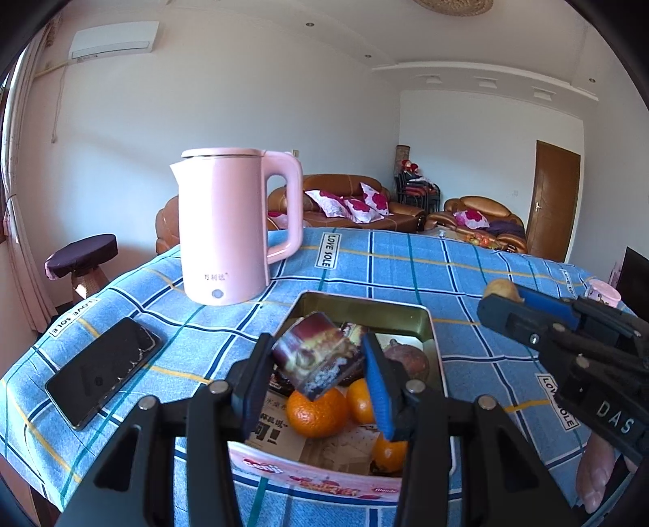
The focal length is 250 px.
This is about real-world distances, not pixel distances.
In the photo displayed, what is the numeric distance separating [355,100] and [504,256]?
3600mm

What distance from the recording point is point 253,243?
1.114ft

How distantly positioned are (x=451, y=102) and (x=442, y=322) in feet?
15.638

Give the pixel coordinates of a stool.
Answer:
(81, 253)

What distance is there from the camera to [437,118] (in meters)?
3.398

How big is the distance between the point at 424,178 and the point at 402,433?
4406mm

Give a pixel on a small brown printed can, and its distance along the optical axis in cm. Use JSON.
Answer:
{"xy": [317, 360], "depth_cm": 9.6}

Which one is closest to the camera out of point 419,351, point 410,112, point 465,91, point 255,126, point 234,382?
point 234,382

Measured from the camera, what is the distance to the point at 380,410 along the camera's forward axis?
0.254 feet

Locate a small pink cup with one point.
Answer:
(604, 290)

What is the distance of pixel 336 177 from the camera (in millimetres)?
2928

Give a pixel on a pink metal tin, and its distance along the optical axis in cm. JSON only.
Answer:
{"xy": [367, 303], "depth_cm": 27.7}

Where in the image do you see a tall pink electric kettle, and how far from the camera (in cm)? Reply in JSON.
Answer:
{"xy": [231, 226], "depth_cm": 30.8}

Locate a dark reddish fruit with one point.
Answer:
(407, 358)

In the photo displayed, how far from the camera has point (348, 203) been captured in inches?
102.40

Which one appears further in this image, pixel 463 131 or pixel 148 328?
pixel 463 131

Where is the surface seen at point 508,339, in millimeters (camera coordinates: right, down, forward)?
(271, 88, 267)

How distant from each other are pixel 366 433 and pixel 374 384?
0.116 meters

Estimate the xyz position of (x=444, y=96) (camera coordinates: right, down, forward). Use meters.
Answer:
(2.293, -3.253, 3.131)

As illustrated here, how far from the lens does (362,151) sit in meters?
3.410

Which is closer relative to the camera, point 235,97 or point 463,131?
point 235,97

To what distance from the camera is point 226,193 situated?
0.288 m

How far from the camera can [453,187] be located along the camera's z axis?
3.622m
